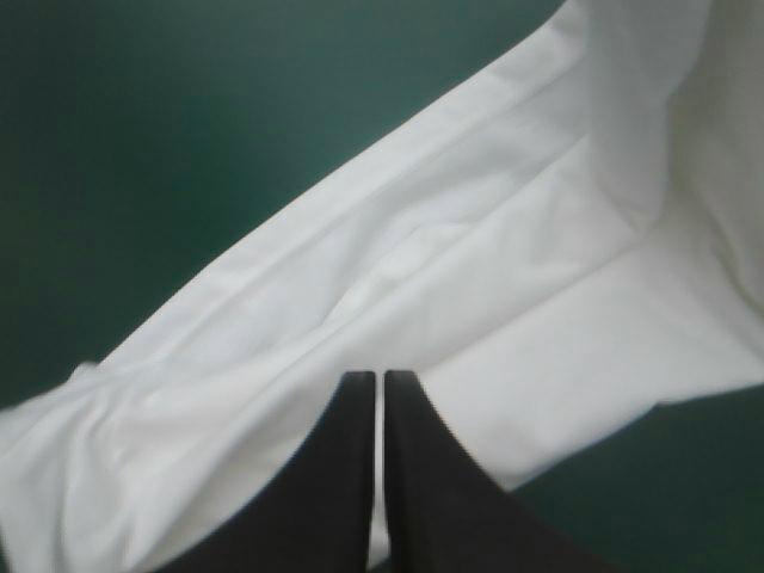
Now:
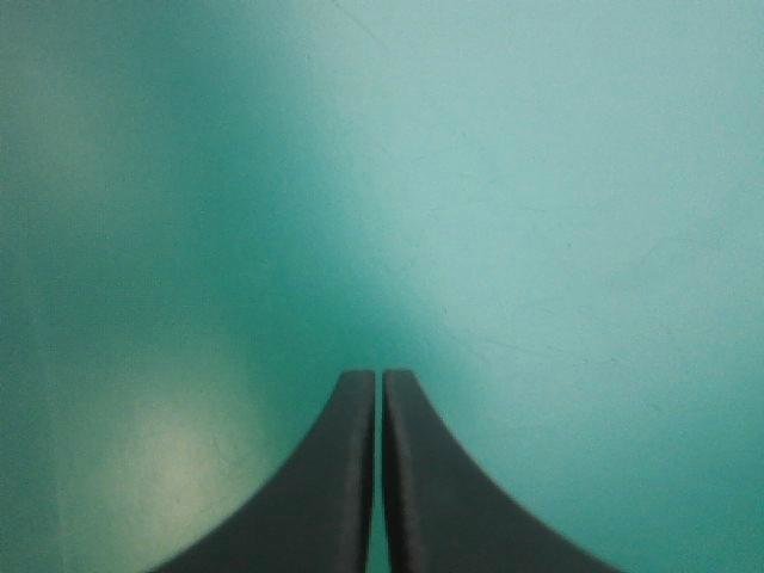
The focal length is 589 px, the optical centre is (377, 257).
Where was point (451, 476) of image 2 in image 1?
on the gripper
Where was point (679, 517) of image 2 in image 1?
out of view
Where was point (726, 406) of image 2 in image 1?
out of view
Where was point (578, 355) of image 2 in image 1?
out of view
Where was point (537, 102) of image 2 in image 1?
hidden
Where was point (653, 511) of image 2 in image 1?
out of view
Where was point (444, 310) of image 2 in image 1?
out of view
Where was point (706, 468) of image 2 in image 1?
out of view
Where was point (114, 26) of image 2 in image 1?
out of view
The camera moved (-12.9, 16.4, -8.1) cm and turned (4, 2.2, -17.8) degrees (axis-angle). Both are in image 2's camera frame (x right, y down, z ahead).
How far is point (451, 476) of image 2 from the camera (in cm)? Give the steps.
In image 1: it moves with the camera, so can't triangulate
Estimated depth ~ 7.9 cm
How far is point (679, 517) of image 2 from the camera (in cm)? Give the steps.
In image 1: out of view, so can't triangulate
Estimated depth ~ 31.2 cm
